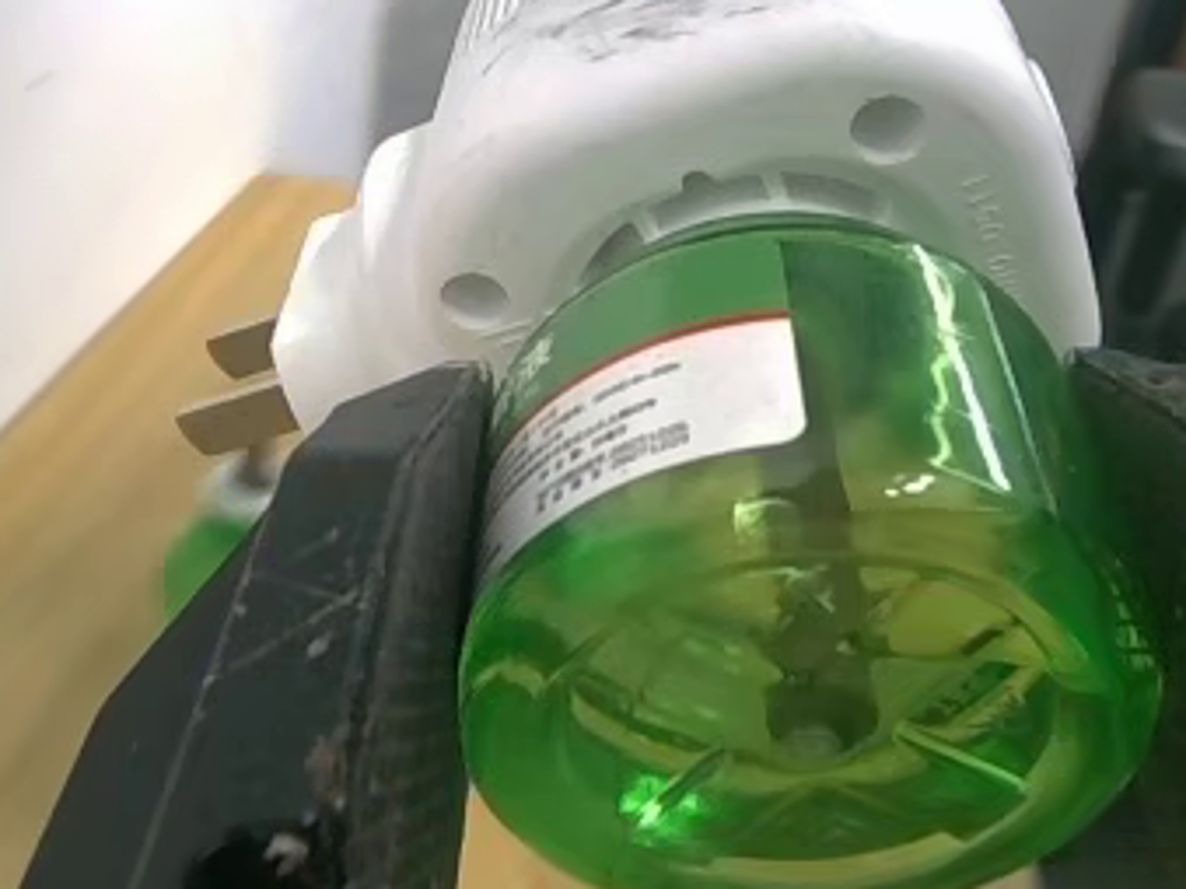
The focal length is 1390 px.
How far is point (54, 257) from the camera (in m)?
0.43
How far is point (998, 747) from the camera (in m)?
0.08
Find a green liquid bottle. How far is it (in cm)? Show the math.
Pixel: (813, 656)
Opposite edges: (463, 678), (1093, 477)
Size in the image = √((1093 - 463)² + (678 - 477)²) = 661 px
Actual size ≈ 3.8 cm
Distance = focal length · actual size / size in the image = 1390 · 3.8 / 661 = 8.0 cm
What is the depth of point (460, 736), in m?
0.08
